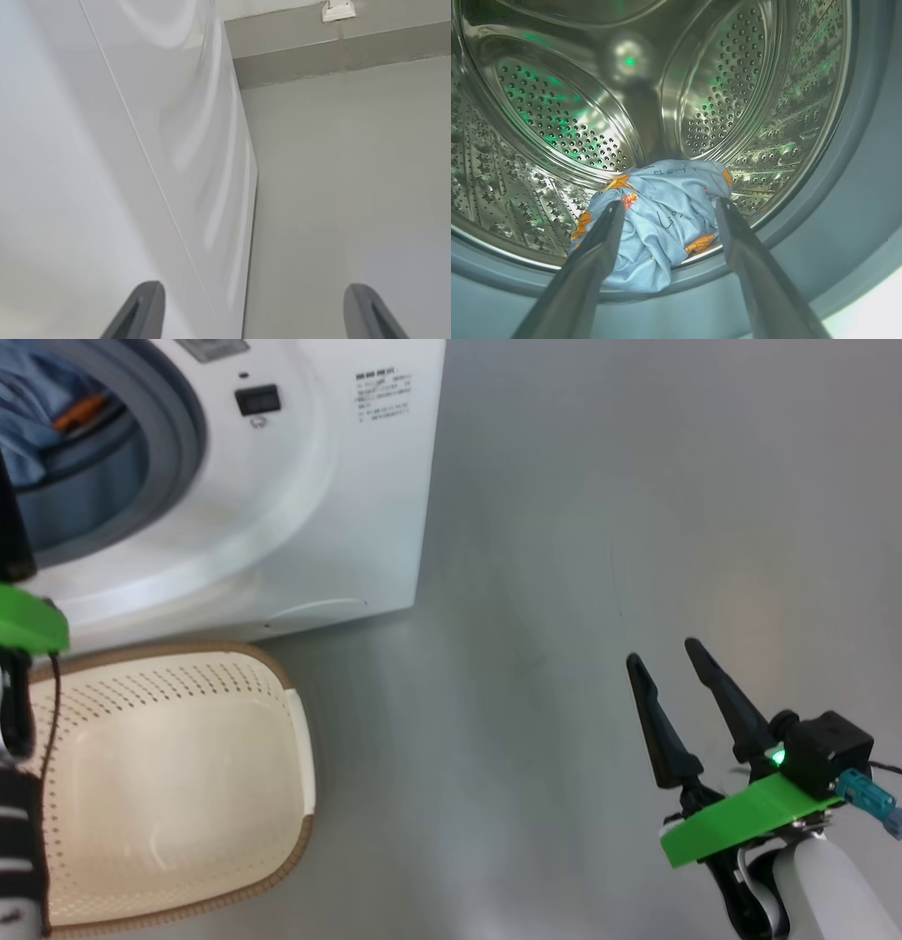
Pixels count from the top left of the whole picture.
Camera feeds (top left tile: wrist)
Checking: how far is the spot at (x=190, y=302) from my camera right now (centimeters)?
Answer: 36 centimeters
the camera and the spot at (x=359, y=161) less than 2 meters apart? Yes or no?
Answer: yes
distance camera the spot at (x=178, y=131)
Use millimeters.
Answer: 387 millimeters
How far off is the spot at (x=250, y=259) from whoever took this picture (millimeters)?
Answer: 626 millimeters
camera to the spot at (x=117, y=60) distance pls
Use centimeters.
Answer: 29 centimeters
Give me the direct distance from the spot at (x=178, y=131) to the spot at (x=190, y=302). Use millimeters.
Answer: 143 millimeters
